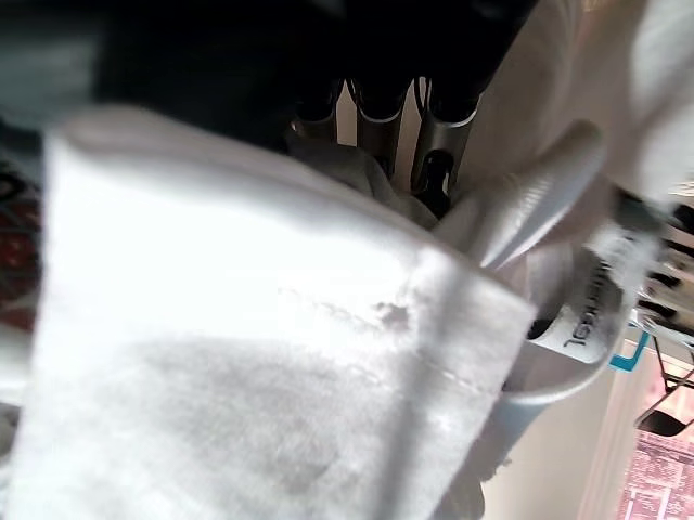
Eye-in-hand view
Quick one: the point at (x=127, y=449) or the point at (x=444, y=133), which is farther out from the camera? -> the point at (x=444, y=133)
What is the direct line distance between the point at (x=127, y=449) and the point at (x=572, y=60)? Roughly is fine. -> about 8 inches
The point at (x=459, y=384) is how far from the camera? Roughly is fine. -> about 3 inches
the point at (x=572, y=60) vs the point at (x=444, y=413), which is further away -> the point at (x=572, y=60)
